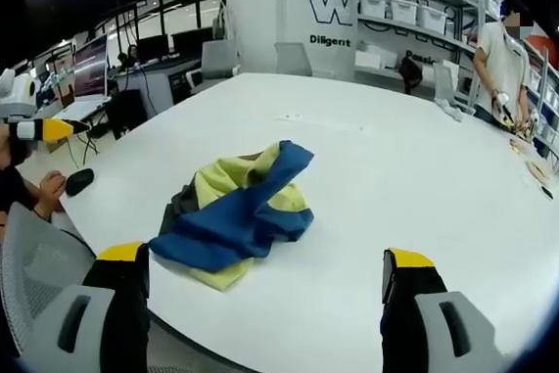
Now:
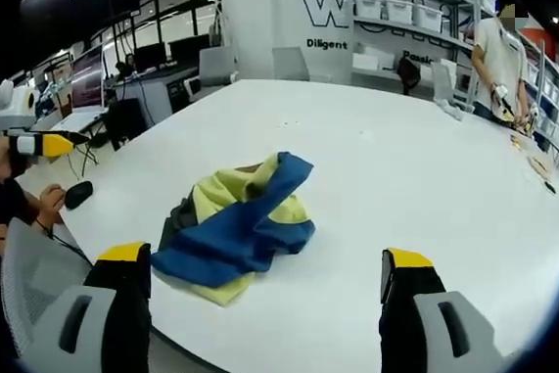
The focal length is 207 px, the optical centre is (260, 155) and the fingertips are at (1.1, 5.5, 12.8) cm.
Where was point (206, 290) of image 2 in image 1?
[204, 274]
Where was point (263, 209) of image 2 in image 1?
[264, 195]
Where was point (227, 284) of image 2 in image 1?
[226, 269]
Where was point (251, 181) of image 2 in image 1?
[252, 168]
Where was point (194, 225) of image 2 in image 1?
[195, 210]
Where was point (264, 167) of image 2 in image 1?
[266, 155]
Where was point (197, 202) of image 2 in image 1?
[198, 188]
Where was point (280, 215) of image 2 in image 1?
[279, 203]
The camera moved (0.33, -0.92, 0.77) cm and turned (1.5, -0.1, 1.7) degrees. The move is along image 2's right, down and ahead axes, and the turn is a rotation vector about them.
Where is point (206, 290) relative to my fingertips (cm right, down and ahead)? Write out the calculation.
Same point in image 1: (204, 274)
Lens distortion: too large to triangulate
Depth ≈ 21.0 cm
Right of the camera ≈ -6.7 cm
Down from the camera ≈ 16.7 cm
Offset = (right, down, depth) − fingertips = (-6.7, 16.7, 21.0) − (1.1, 5.5, 12.8) = (-7.8, 11.2, 8.2) cm
Is that point where the fingertips would close? no
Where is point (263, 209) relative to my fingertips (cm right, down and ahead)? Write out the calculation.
Same point in image 1: (264, 195)
Lens distortion: small
Corrected for the turn = (264, 195) rotated by (-1.5, 0.1, -1.7) degrees = (266, 201)
Parallax in y = 201 − 209 = -8 px, too small to triangulate
Depth ≈ 21.9 cm
Right of the camera ≈ 0.4 cm
Down from the camera ≈ 5.9 cm
Offset = (right, down, depth) − fingertips = (0.4, 5.9, 21.9) − (1.1, 5.5, 12.8) = (-0.7, 0.4, 9.1) cm
Is that point where the fingertips would close? no
